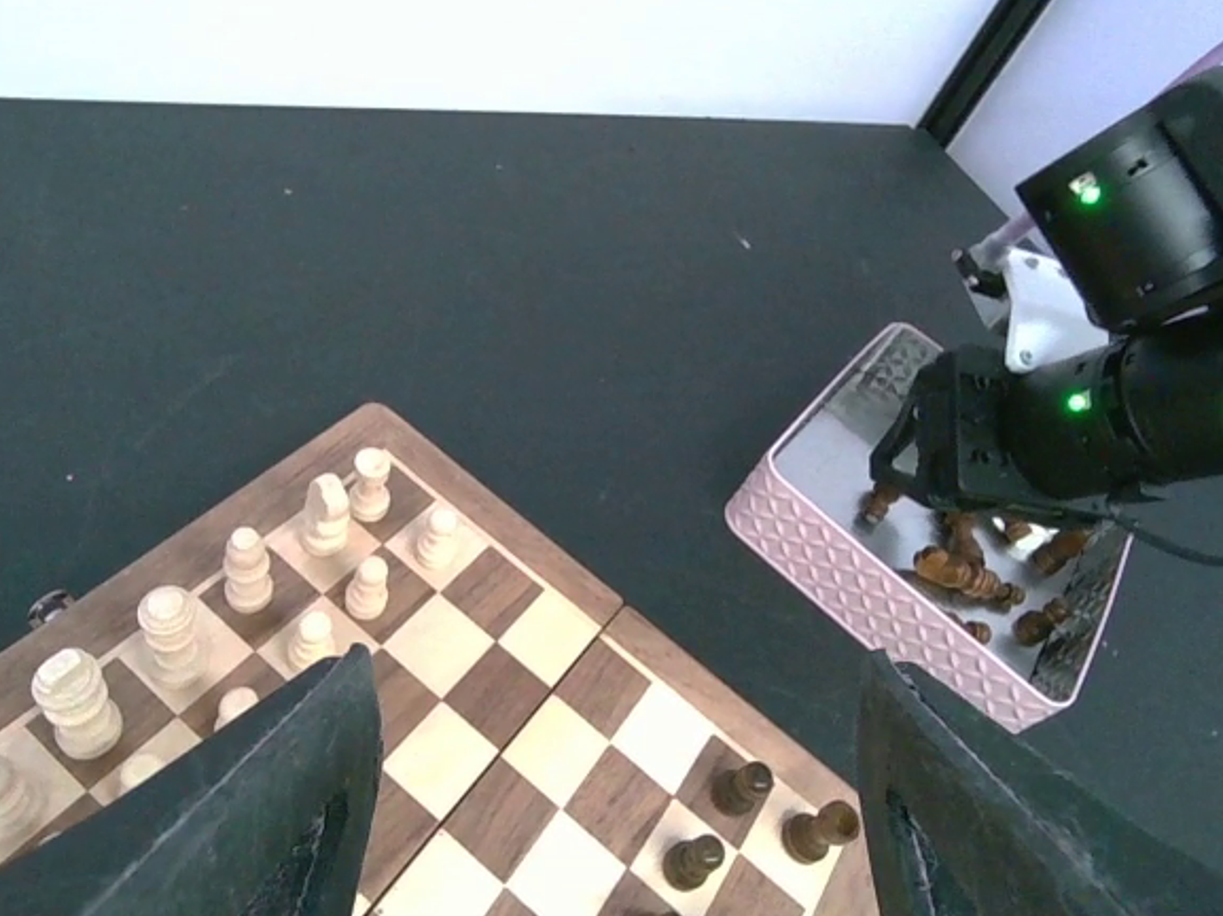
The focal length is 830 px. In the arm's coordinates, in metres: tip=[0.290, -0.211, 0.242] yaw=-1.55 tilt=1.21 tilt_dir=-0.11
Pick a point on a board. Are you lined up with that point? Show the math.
Board: pixel (492, 654)
Where the gripper would land if lowered vertically: below the picture
Gap right in the picture ~ 0.015 m
Gap up in the picture ~ 0.105 m
Picture right, in the arm's axes = (cos(yaw), sin(yaw)) = (cos(-1.55), sin(-1.55)) = (0.021, -1.000)
Picture up, in the arm's axes = (-sin(yaw), cos(yaw)) = (1.000, 0.021)
Move = gap right * picture right + gap up * picture up = 0.015 * (0.021, -1.000) + 0.105 * (1.000, 0.021) = (0.105, -0.013) m
Goal = tip + move = (0.290, -0.211) + (0.105, -0.013) = (0.395, -0.224) m
Distance to move = sqrt(0.105**2 + (-0.013)**2) = 0.106 m
Lined up (within 0.02 m)? 0.106 >= 0.02, so no
